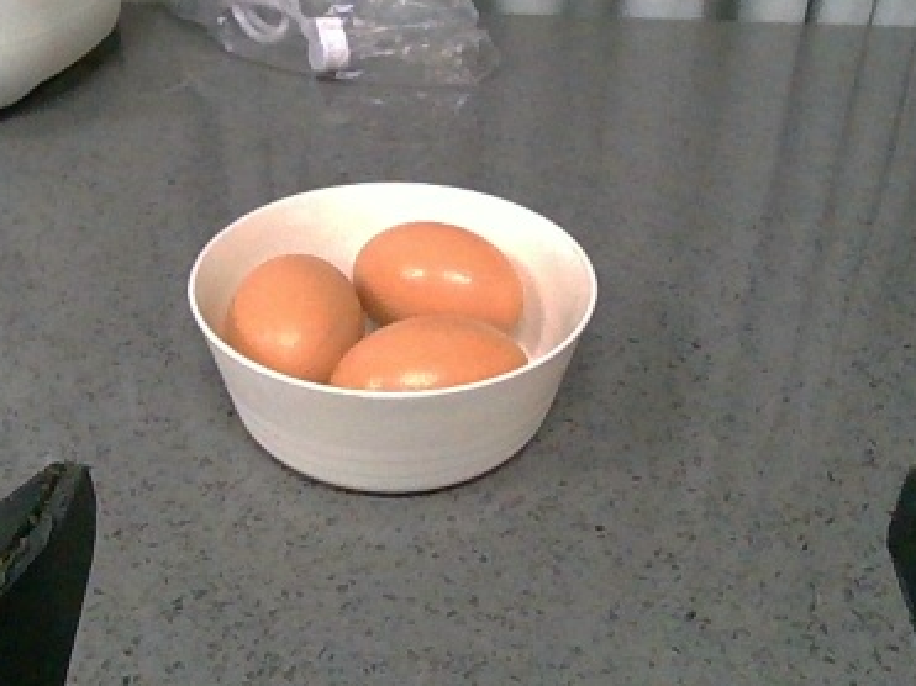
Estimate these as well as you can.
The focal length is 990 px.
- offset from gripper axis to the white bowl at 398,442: left by 0.3 in / down by 3.8 in
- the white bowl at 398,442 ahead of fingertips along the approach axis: 4.9 in
